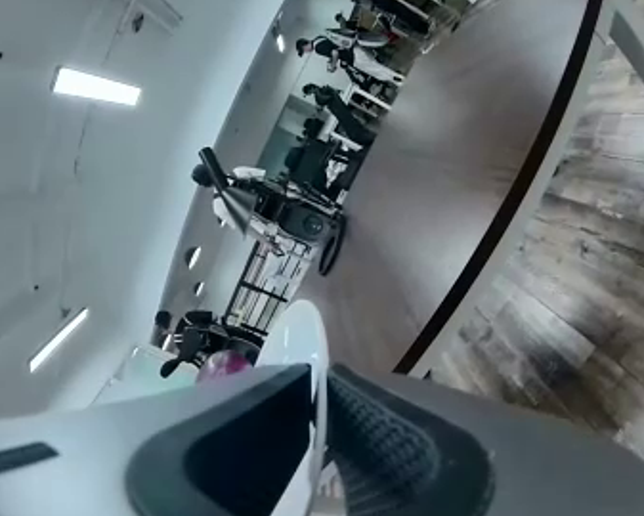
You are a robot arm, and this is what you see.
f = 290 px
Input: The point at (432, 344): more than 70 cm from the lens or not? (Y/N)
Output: N.
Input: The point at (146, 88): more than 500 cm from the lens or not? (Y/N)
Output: N.
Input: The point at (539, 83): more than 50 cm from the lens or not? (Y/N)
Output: N.
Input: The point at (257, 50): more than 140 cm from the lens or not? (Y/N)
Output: Y.
